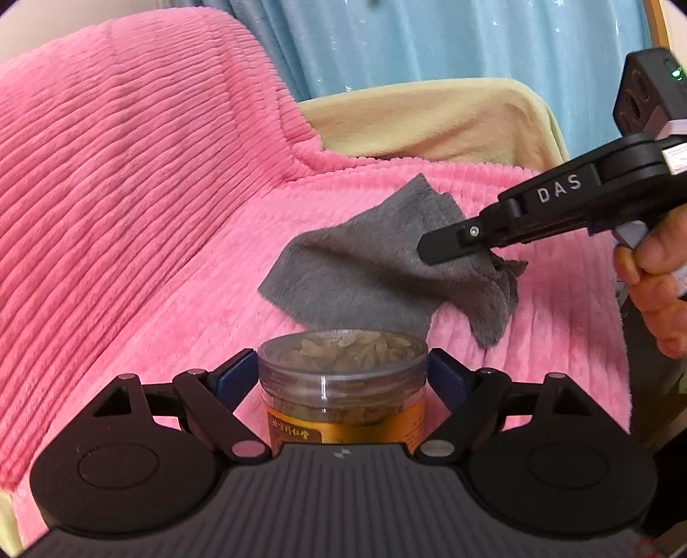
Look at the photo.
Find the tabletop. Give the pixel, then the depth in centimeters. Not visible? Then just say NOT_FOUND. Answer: NOT_FOUND
